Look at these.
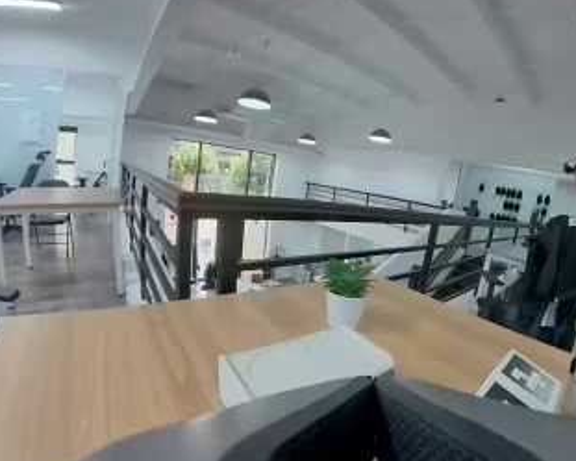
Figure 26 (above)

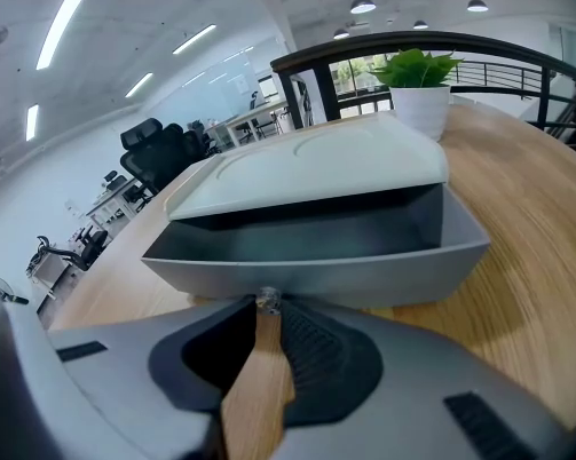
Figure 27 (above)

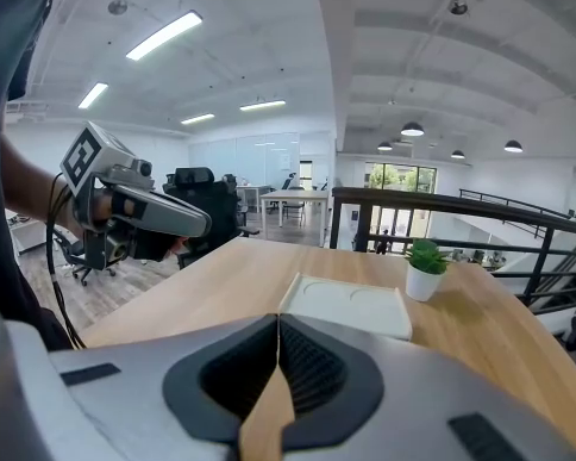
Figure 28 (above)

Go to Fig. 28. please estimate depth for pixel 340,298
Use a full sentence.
Measured from the camera, pixel 340,298 is 0.37 metres away.
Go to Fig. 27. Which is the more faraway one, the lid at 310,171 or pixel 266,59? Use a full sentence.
Of the lid at 310,171 and pixel 266,59, the one farther from the camera is pixel 266,59.
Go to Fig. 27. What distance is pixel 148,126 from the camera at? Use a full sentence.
From the lens, pixel 148,126 is about 0.96 metres away.
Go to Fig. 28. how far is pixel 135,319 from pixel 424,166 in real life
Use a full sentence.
The segment joining pixel 424,166 and pixel 135,319 has a length of 6.99 metres.
